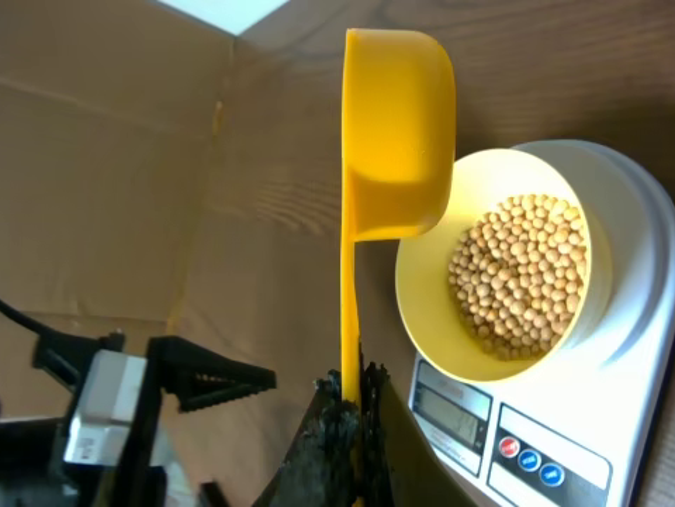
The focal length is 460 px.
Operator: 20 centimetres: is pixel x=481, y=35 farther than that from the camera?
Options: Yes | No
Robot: Yes
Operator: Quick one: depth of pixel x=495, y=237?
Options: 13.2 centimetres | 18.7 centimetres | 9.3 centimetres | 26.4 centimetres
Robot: 26.4 centimetres
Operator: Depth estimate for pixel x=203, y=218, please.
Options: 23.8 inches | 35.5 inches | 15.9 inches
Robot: 35.5 inches
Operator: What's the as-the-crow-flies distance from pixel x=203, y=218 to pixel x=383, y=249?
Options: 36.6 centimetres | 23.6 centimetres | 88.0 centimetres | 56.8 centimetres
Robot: 56.8 centimetres
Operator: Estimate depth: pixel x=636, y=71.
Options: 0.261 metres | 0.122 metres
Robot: 0.261 metres
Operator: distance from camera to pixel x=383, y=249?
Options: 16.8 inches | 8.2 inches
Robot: 16.8 inches
